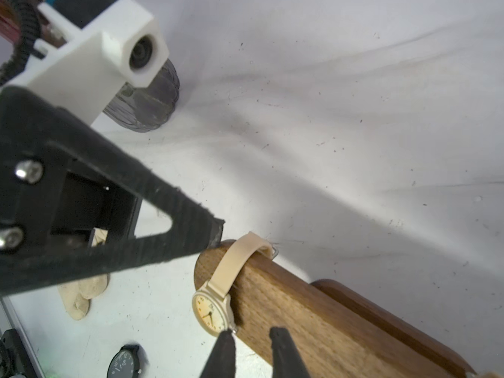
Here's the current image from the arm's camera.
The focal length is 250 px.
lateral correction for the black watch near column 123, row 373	left
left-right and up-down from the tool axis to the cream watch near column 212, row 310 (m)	left: 0.025, then down: 0.040
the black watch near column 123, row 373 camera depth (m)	0.274
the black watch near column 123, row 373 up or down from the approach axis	down
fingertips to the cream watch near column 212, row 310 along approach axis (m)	0.049
